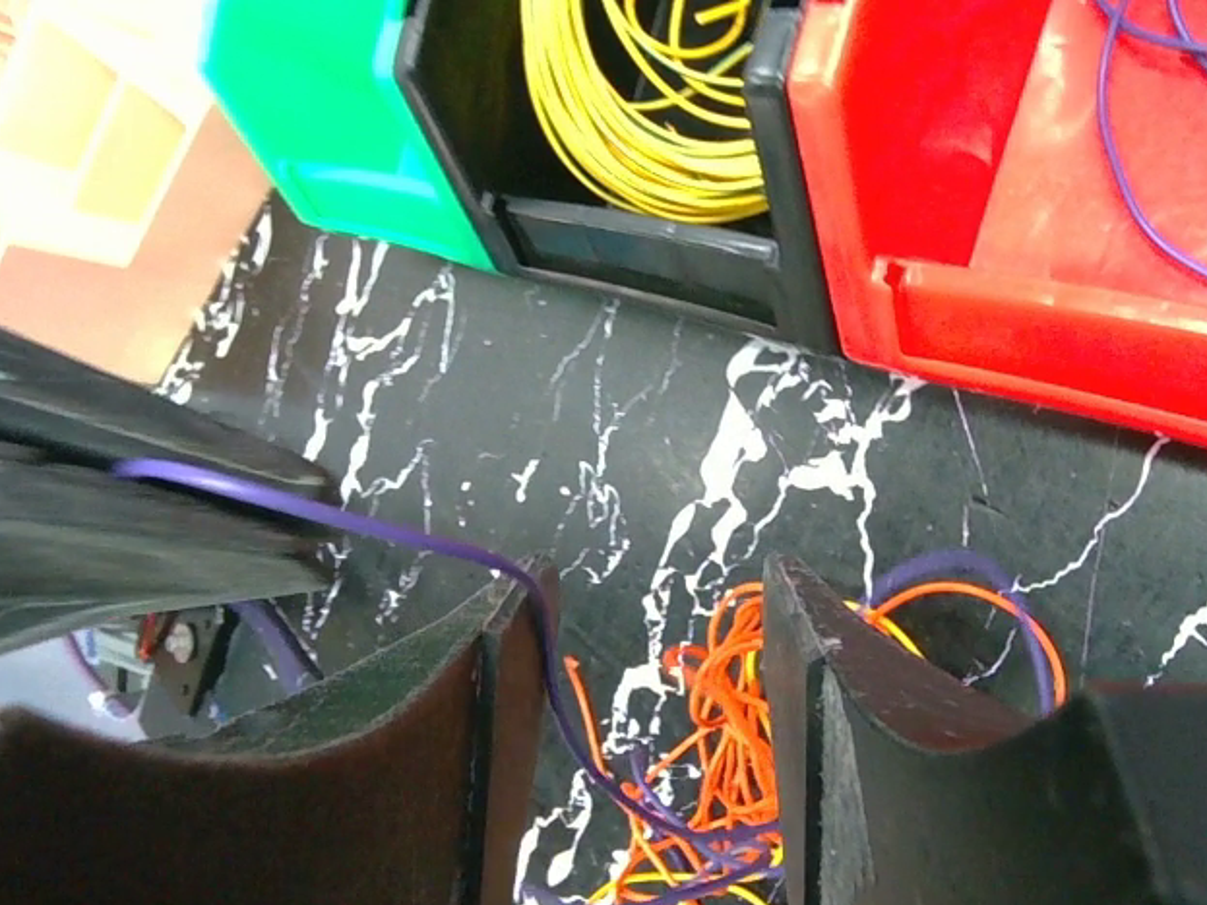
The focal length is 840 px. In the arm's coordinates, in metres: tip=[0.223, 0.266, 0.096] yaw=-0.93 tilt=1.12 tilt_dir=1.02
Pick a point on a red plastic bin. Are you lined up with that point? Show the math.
Red plastic bin: at (1008, 295)
Spot straight below the gripper: (654, 573)
Error right in the picture ≈ 0.054 m
Error up in the picture ≈ 0.049 m
Picture right, in the arm's axes = (cos(yaw), sin(yaw)) = (cos(-0.93), sin(-0.93)) = (0.598, -0.802)
Picture up, in the arm's axes = (-sin(yaw), cos(yaw)) = (0.802, 0.598)
Move = error right × picture right + error up × picture up = 0.054 × (0.598, -0.802) + 0.049 × (0.802, 0.598) = (0.072, -0.014) m
Target = tip + move = (0.223, 0.266) + (0.072, -0.014) = (0.295, 0.252) m
Distance to move = √(0.072² + (-0.014)²) = 0.073 m
Lined up (within 0.02 m)? 0.073 ≥ 0.02, so no
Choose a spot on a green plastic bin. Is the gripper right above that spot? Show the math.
Green plastic bin: at (295, 53)
Spot straight below the gripper: (654, 573)
Error right in the picture ≈ -0.181 m
Error up in the picture ≈ 0.184 m
Picture right, in the arm's axes = (cos(yaw), sin(yaw)) = (cos(-0.93), sin(-0.93)) = (0.598, -0.802)
Picture up, in the arm's axes = (-sin(yaw), cos(yaw)) = (0.802, 0.598)
Move = error right × picture right + error up × picture up = -0.181 × (0.598, -0.802) + 0.184 × (0.802, 0.598) = (0.039, 0.255) m
Target = tip + move = (0.223, 0.266) + (0.039, 0.255) = (0.262, 0.521) m
Distance to move = √(0.039² + 0.255²) = 0.258 m
Lined up (within 0.02 m)? 0.258 ≥ 0.02, so no
